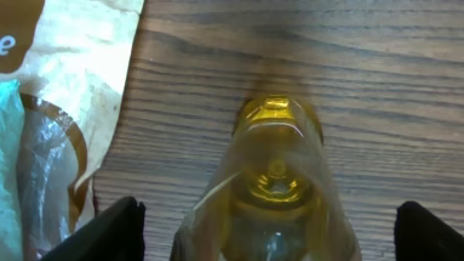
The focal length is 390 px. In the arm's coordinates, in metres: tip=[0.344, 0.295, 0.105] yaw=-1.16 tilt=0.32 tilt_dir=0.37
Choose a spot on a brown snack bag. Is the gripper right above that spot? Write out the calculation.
Brown snack bag: pixel (18, 12)
Going straight down, the gripper lands at: (278, 129)
Gap right in the picture: about -0.122 m
Gap up in the picture: about 0.053 m
Picture right, in the arm's axes = (cos(yaw), sin(yaw)) = (cos(-1.16), sin(-1.16)) = (0.399, -0.917)
Picture up, in the arm's axes = (-sin(yaw), cos(yaw)) = (0.917, 0.399)
Move = gap right * picture right + gap up * picture up = -0.122 * (0.399, -0.917) + 0.053 * (0.917, 0.399) = (0.000, 0.133) m
Goal = tip + move = (0.344, 0.295) + (0.000, 0.133) = (0.344, 0.428) m
Distance to move = sqrt(0.000^2 + 0.133^2) = 0.133 m
Lined up (within 0.02 m)? 0.133 >= 0.02, so no
